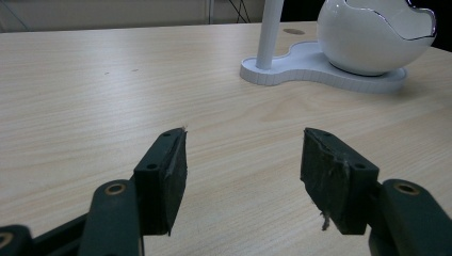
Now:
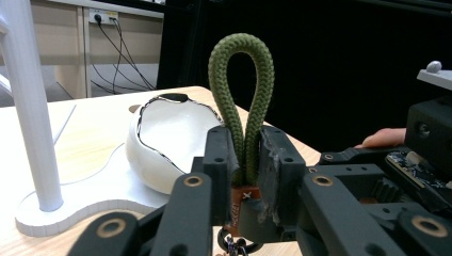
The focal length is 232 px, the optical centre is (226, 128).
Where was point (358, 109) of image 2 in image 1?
out of view
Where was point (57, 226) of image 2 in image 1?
[271, 79]
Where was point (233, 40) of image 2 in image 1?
moved
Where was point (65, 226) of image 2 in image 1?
[275, 82]
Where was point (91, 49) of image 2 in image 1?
[215, 12]
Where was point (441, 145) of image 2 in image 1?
moved
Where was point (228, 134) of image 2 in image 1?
moved
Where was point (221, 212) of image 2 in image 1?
on the gripper
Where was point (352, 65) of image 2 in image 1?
out of view
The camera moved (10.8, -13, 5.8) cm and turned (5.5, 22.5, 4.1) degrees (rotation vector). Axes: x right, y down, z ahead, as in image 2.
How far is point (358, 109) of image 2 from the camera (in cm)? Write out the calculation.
In image 1: out of view, so can't triangulate
Depth by eye ≈ 88.5 cm
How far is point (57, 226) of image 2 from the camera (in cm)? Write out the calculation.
In image 1: (271, 79)
Lens distortion: small
With the camera's turn undone = (271, 79) rotated by (-5.5, -22.5, -4.1) degrees = (176, 102)
Shift in y = 102 − 226 = -124 px
Pixels from centre = 102 − 128 = -26 px
Depth = (focal length × move down − pixels from centre × move ahead) ÷ shift = (232 × (-13) − (-26) × 5.8) ÷ (-124) = (-3016 − (-150.8)) ÷ (-124) = -2865.2 ÷ (-124) = 23.1 cm
